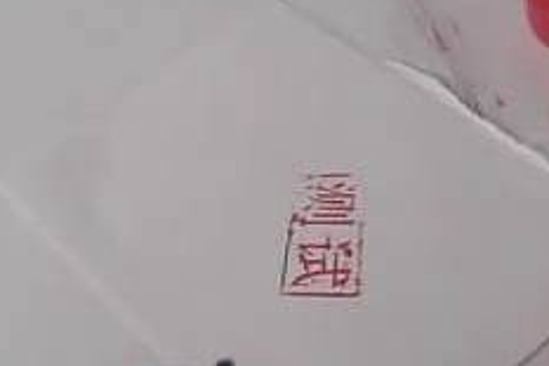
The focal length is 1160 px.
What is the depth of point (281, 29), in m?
0.35
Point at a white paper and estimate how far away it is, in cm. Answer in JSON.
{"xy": [279, 208], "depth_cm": 29.7}
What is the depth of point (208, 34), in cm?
35.2
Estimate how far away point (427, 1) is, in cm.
34.2
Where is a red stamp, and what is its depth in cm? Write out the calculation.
Pixel: (326, 232)
Endpoints: (288, 234), (361, 234)
Size in pixels = 361 - 288 = 73 px
Physical size ≈ 1.8 cm
Depth = focal length · physical size / size in pixels = 1160 · 1.8 / 73 = 28.6 cm
